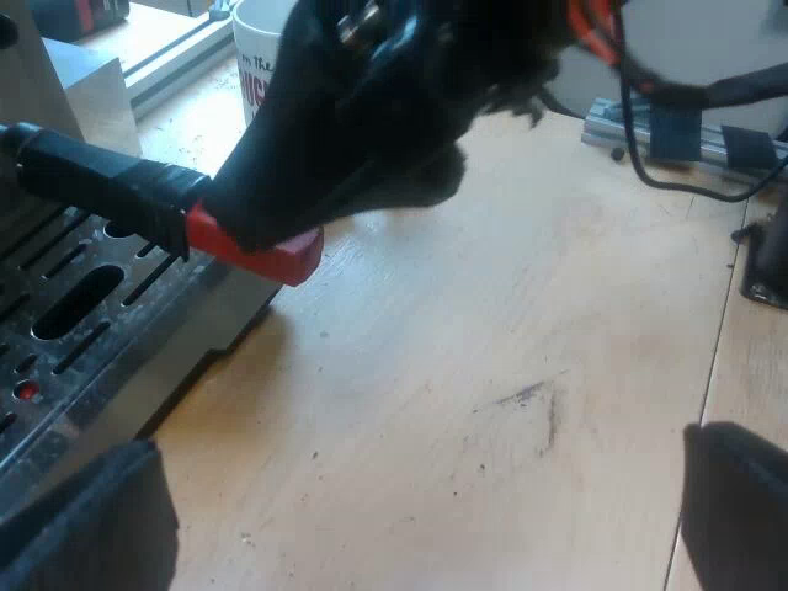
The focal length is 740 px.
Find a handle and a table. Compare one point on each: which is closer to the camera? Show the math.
Handle: pixel (111, 185), depth: about 27.4 cm
Table: pixel (493, 369), depth: about 42.4 cm
Comparison: 27.4 < 42.4
Closer: handle
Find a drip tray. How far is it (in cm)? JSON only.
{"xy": [74, 308], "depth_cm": 37.0}
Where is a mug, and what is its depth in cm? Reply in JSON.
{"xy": [259, 49], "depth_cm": 51.4}
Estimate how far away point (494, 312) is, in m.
0.458
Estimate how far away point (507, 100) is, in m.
0.190
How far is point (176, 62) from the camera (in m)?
0.620
